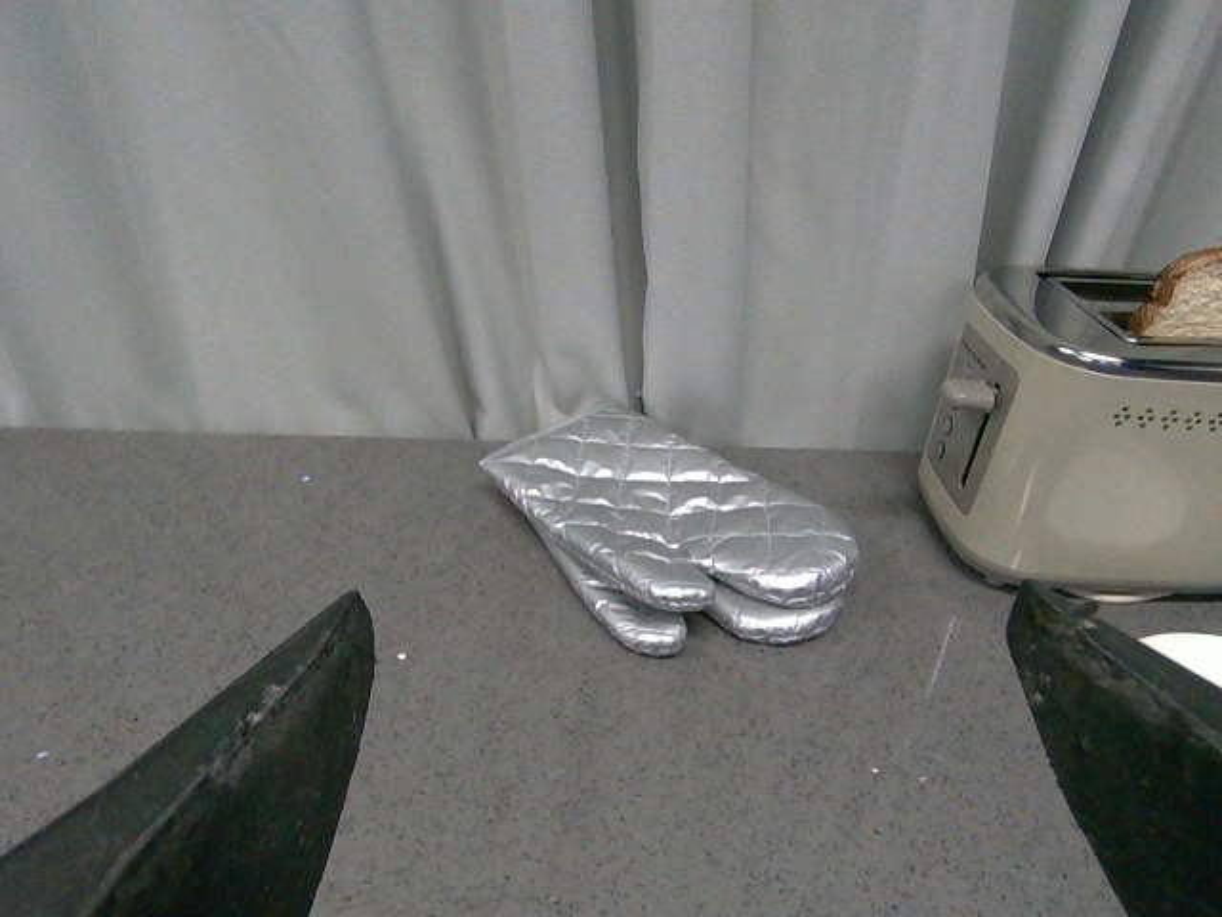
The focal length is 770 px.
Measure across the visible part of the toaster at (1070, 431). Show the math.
Real span ≈ 22.0 cm
Endpoints: (1070, 272), (1070, 589)
Apparent span = 589 - 272 = 317 px
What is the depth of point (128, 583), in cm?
51.5
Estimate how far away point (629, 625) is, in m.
0.477
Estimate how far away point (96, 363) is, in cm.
65.3
